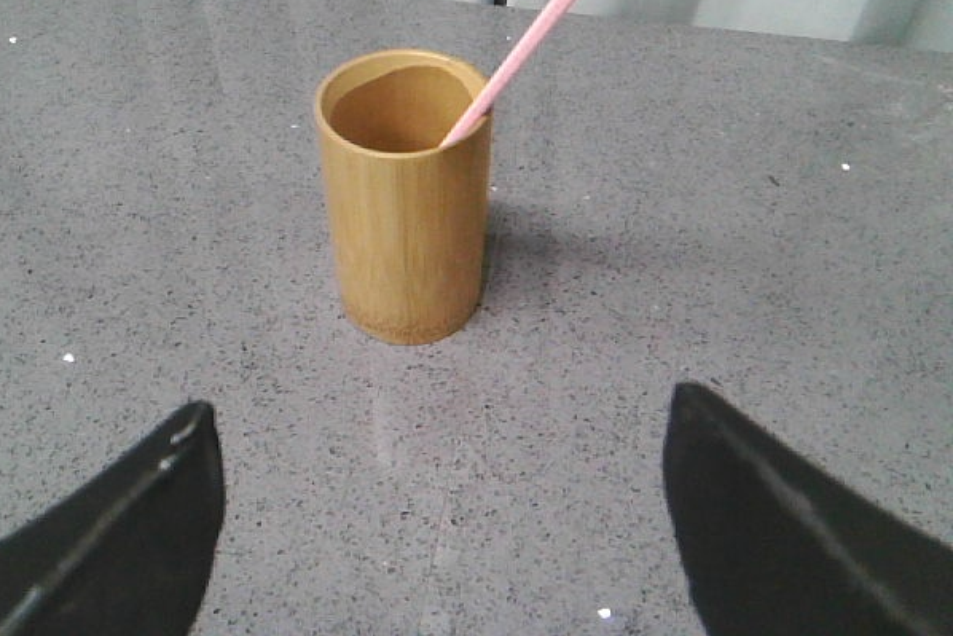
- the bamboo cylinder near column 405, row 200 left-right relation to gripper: Left
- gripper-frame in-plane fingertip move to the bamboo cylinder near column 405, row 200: 2 cm to the left, then 3 cm down
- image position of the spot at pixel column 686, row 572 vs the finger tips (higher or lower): Lower
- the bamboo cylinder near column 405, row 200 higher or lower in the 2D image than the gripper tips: Higher
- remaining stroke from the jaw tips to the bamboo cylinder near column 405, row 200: 22 cm
